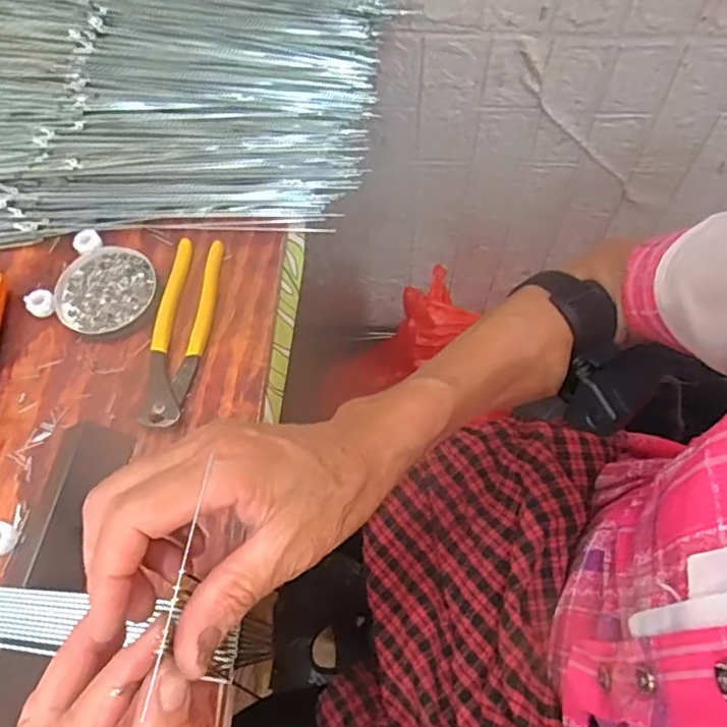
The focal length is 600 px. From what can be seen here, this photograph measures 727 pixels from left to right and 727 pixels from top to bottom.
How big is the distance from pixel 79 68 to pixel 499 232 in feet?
2.240

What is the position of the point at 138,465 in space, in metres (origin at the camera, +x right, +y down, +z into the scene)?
(-0.095, 0.043, 0.255)

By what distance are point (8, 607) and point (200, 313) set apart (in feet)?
0.789

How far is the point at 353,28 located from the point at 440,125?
276 millimetres

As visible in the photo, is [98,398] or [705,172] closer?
[98,398]

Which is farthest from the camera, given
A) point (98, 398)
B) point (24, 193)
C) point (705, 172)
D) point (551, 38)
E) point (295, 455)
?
point (705, 172)

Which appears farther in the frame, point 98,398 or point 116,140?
point 116,140

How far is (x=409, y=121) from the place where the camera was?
31.99 inches

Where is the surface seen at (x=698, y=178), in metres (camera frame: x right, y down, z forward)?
(0.487, -0.268, 0.877)

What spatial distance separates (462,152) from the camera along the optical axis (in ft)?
2.822

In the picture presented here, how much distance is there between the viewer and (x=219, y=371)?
18.56 inches

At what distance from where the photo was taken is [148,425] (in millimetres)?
444

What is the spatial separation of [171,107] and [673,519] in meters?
0.519

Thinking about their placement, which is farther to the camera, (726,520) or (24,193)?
(24,193)

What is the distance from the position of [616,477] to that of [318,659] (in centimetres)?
72.8

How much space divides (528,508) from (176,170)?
417 mm

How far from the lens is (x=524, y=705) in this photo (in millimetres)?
407

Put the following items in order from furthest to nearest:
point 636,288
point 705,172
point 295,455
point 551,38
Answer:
point 705,172, point 551,38, point 636,288, point 295,455

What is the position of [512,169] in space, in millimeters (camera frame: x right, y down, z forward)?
(219, -285, 888)

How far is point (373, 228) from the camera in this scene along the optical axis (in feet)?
3.415

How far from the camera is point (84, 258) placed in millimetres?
510

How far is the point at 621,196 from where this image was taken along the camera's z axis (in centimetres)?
92.3

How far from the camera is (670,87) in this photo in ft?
2.444
